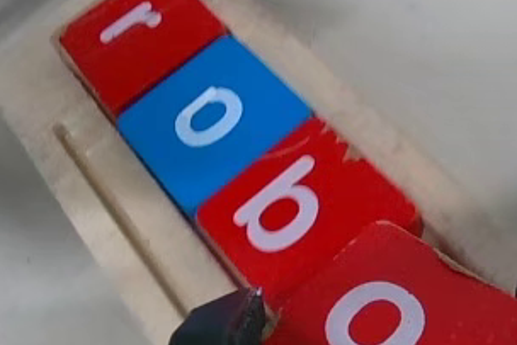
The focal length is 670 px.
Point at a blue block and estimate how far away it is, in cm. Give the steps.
Position in the image: (210, 119)
Endpoints: (150, 170), (268, 70)
Span in pixels = √((268 − 150)² + (170 − 70)²) = 155 px
True span ≈ 3.2 cm
Depth = focal length × true span / span in pixels = 670 × 3.2 / 155 = 13.8 cm
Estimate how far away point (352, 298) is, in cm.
9.7
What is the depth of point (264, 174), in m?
0.129
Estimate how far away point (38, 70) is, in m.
0.166
